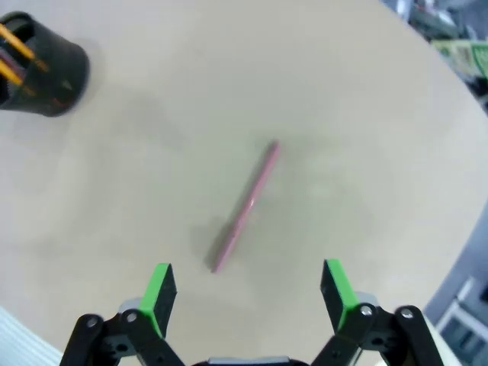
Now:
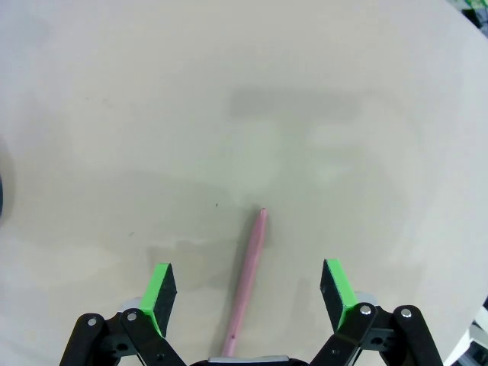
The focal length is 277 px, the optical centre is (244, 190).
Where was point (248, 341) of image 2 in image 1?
[241, 249]
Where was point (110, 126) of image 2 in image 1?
[193, 64]
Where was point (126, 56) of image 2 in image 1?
[217, 26]
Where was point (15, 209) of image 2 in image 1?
[92, 102]
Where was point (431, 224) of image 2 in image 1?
[392, 195]
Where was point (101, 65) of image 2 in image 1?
[198, 25]
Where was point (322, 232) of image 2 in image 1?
[313, 172]
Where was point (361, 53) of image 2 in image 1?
[360, 66]
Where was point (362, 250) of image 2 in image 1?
[338, 195]
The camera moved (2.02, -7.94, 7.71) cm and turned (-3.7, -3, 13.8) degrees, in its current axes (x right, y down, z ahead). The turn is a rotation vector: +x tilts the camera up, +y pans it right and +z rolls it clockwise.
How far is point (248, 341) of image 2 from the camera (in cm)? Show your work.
Match in image 1: (241, 249)
Lens distortion: too large to triangulate
Depth ≈ 19.5 cm
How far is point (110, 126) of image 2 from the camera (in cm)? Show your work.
Match in image 1: (193, 64)
Lens distortion: too large to triangulate
Depth ≈ 15.5 cm
